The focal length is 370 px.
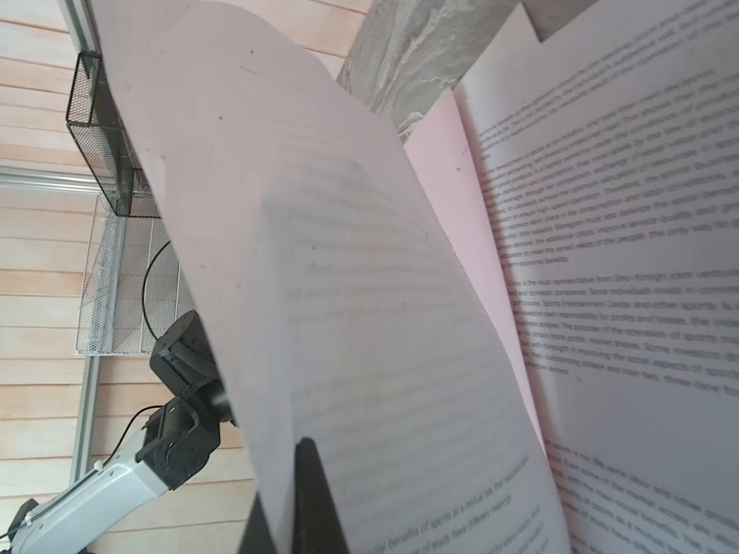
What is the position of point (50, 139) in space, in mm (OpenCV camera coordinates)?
(-675, -274, 647)

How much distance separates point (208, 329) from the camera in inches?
3.01

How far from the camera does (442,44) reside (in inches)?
12.92

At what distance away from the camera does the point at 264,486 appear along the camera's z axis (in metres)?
0.076

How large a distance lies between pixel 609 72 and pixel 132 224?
3.053 ft

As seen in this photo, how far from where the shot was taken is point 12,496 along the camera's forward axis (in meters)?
0.642

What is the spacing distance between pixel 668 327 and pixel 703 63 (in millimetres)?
99

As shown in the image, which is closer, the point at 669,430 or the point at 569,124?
the point at 669,430

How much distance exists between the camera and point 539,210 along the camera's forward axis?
0.790ft

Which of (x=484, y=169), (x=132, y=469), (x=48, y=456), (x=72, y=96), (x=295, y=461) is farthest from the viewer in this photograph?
(x=48, y=456)

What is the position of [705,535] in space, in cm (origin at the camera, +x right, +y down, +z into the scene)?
(12.0, 8.8, 17.7)

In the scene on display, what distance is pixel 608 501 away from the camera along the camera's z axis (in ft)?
0.680

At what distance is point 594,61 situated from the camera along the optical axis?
0.214m

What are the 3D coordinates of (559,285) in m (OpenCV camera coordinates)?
(0.097, 0.003, 0.228)

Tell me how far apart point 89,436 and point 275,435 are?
89.3cm

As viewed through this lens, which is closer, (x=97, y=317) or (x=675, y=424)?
(x=675, y=424)

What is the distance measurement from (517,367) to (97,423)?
878 mm

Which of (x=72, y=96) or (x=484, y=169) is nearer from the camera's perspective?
(x=484, y=169)

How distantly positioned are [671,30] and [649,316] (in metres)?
0.114

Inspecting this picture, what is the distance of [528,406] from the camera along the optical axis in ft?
0.805

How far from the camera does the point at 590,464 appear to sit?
21.4 centimetres

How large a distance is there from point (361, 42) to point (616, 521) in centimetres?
49.6

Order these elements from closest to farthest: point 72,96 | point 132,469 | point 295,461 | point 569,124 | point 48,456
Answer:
1. point 295,461
2. point 569,124
3. point 132,469
4. point 72,96
5. point 48,456
